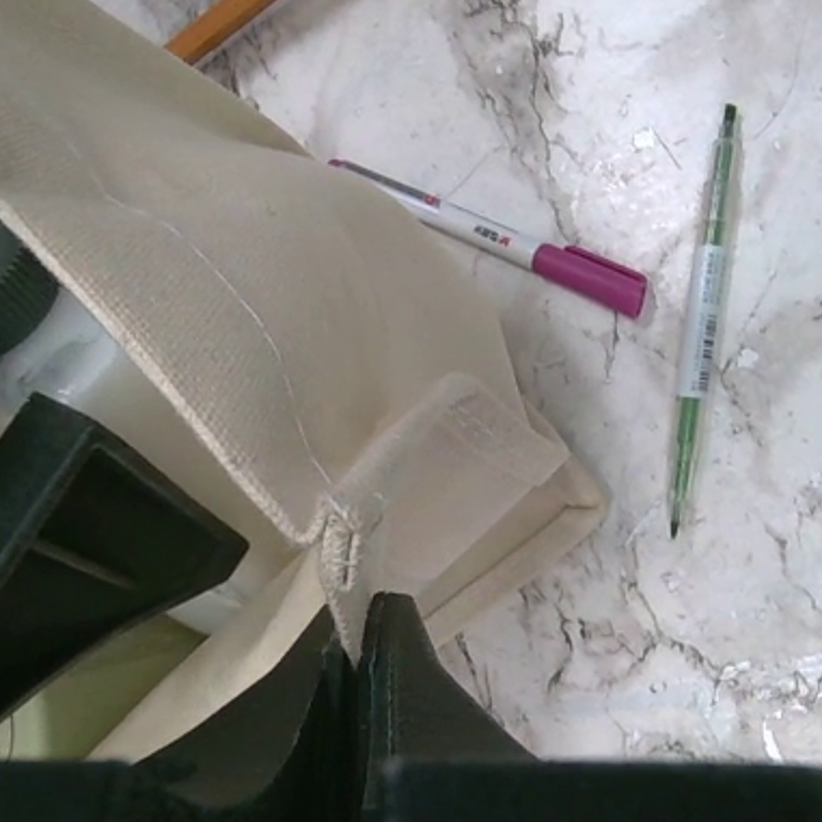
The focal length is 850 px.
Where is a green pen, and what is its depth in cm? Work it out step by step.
Position in the image: (710, 259)
Endpoints: (673, 536), (733, 106)
Span in pixels = sqrt((733 - 673)^2 + (536 - 106)^2) = 434 px
True span ≈ 13.9 cm
Distance from the camera = focal length * true span / span in pixels = 850 * 13.9 / 434 = 27.2 cm
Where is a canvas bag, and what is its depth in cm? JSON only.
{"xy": [326, 359], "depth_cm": 15.8}
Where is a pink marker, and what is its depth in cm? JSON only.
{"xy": [596, 277], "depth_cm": 28.5}
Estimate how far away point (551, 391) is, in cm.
30.2
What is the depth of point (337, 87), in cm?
34.2
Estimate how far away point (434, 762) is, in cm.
3.5
